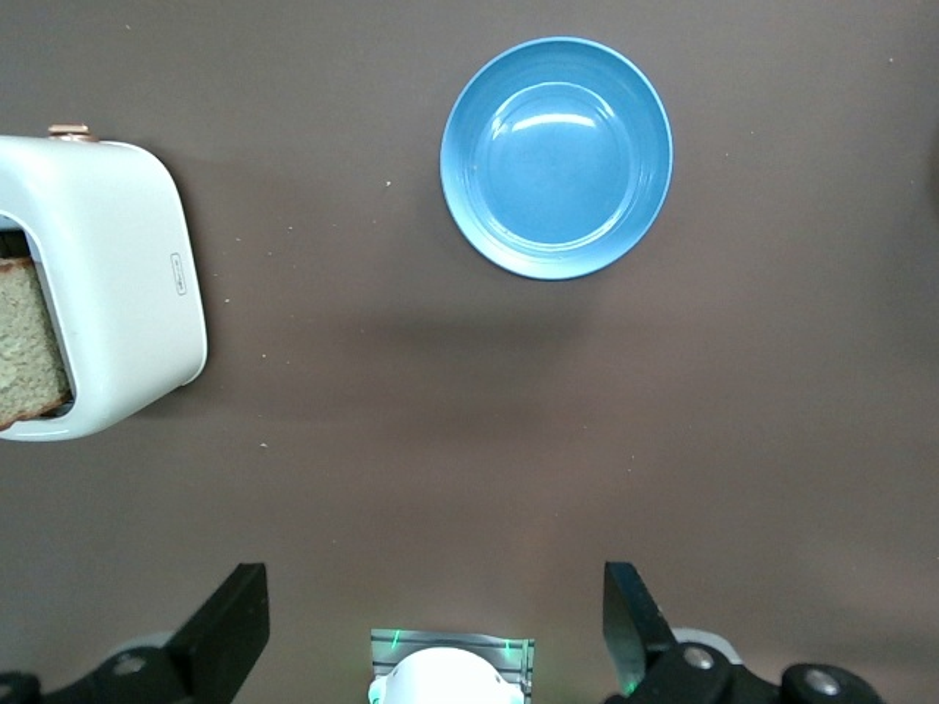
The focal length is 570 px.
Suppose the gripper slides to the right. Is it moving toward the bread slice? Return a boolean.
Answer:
false
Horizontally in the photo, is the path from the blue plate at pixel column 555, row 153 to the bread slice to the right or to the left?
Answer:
left
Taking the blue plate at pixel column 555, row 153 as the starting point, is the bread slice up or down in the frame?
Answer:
down
